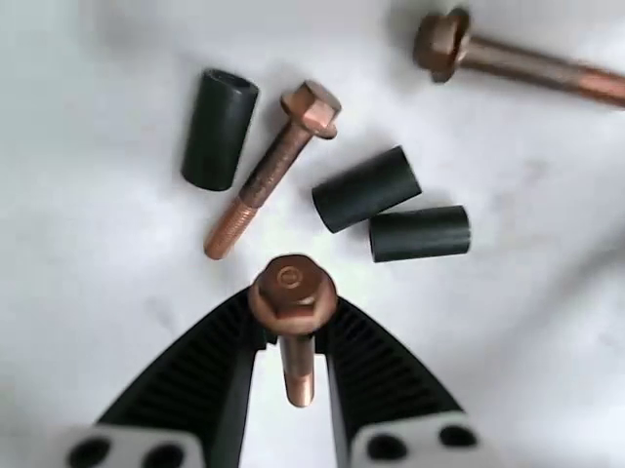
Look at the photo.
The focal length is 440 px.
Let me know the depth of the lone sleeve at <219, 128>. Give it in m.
0.134 m.
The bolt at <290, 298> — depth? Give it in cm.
10.9 cm.
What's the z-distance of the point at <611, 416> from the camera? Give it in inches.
8.6 in.
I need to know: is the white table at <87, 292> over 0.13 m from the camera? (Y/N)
Y.
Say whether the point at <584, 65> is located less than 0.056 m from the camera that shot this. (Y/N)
N.
